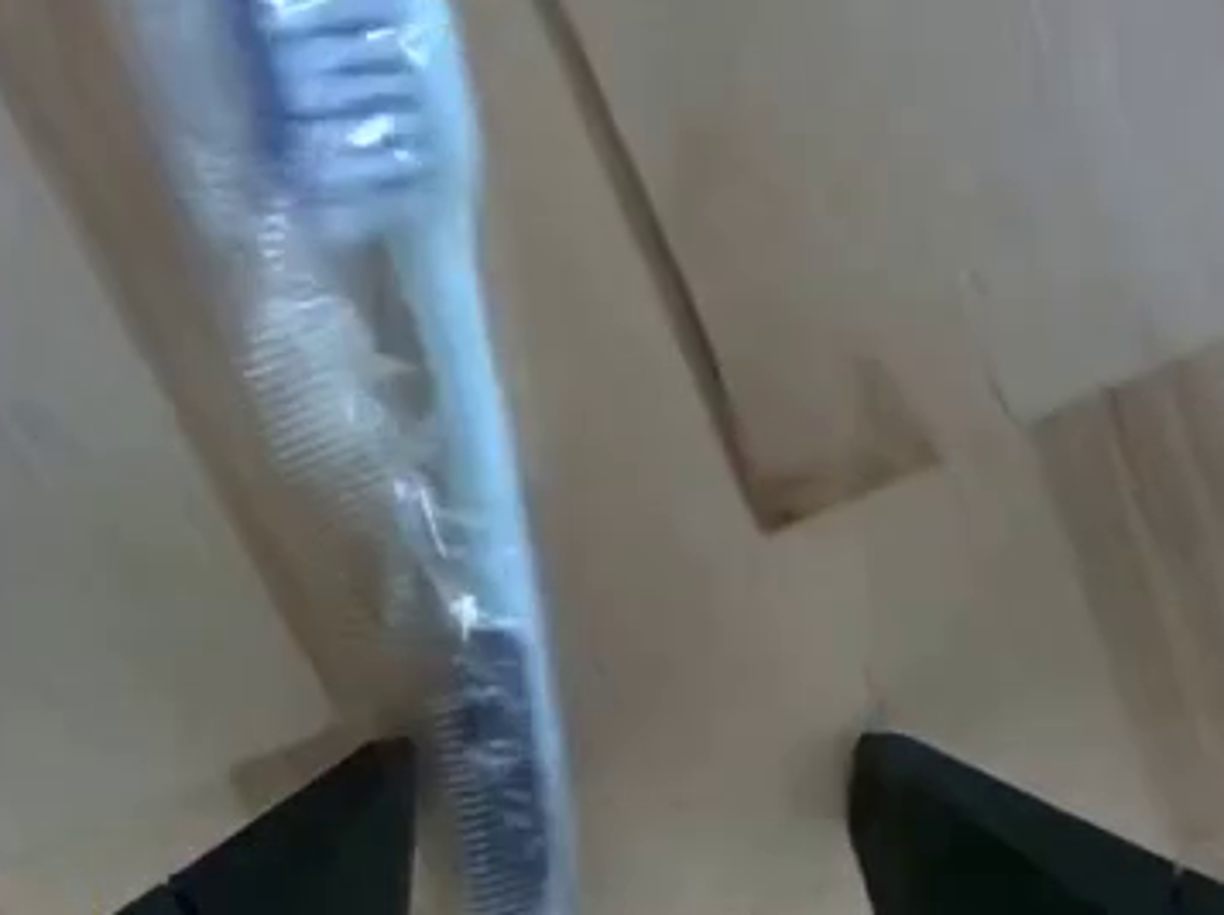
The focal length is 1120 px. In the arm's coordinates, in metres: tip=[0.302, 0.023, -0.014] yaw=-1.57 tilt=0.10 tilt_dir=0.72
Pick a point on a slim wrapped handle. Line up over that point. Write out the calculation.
Slim wrapped handle: pixel (474, 683)
Going straight down, the gripper lands at: (660, 789)
Error right in the picture ≈ -0.018 m
Error up in the picture ≈ 0.011 m
Picture right, in the arm's axes = (cos(yaw), sin(yaw)) = (cos(-1.57), sin(-1.57)) = (0.001, -1.000)
Picture up, in the arm's axes = (-sin(yaw), cos(yaw)) = (1.000, 0.001)
Move = error right × picture right + error up × picture up = -0.018 × (0.001, -1.000) + 0.011 × (1.000, 0.001) = (0.011, 0.018) m
Target = tip + move = (0.302, 0.023) + (0.011, 0.018) = (0.313, 0.041) m
Distance to move = √(0.011² + 0.018²) = 0.021 m
Lined up before the move (within 0.02 m)? 0.021 ≥ 0.02, so no
